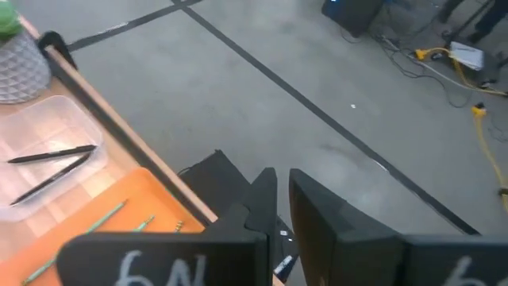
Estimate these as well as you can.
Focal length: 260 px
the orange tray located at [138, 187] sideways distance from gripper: left 22.5 cm
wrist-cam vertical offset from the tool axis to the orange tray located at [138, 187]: down 19.3 cm
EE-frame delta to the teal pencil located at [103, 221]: left 27.0 cm, down 22.9 cm and forward 26.8 cm
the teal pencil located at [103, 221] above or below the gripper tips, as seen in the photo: below
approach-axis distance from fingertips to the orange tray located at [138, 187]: 32.1 cm
